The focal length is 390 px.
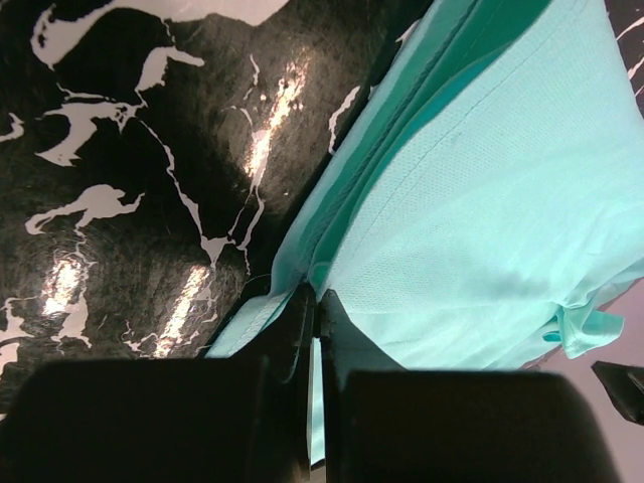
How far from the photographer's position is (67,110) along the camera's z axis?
0.237 feet

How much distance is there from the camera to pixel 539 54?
0.403ft

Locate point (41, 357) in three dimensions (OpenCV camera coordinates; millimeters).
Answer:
(-79, 32, 109)

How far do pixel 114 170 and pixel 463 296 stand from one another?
19.2cm

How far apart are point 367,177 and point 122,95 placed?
72 millimetres

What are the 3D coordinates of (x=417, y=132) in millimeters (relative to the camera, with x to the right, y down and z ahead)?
(28, -34, 118)

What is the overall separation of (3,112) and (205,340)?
0.314 ft

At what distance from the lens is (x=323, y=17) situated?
0.085 metres

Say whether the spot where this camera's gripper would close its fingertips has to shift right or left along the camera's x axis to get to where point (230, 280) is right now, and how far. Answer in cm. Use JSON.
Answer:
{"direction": "left", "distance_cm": 2.8}

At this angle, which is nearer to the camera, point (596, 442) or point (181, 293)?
point (596, 442)

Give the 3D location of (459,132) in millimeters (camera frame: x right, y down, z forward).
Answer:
(44, -37, 128)

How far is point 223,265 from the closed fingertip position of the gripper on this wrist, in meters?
0.042

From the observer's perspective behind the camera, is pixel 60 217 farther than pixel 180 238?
No

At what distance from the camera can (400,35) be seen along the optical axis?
0.323 ft

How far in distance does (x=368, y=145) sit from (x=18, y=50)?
8.3 cm

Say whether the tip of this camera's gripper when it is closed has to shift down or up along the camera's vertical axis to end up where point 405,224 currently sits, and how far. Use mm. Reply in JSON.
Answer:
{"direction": "up", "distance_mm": 27}

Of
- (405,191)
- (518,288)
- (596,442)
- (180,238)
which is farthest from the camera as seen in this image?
(518,288)

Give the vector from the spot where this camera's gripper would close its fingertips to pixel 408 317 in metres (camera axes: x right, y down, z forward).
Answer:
(0.046, 0.019, 0.056)

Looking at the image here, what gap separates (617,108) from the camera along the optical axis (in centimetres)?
17.3

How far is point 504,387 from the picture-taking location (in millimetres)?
33

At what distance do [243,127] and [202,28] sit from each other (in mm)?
23

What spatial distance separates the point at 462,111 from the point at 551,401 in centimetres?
10.8

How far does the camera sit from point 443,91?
115 millimetres

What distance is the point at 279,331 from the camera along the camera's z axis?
97mm

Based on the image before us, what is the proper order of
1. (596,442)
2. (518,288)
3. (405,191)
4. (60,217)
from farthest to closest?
(518,288) > (405,191) > (60,217) > (596,442)

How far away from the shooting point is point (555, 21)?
0.117 meters

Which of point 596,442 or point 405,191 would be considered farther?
point 405,191
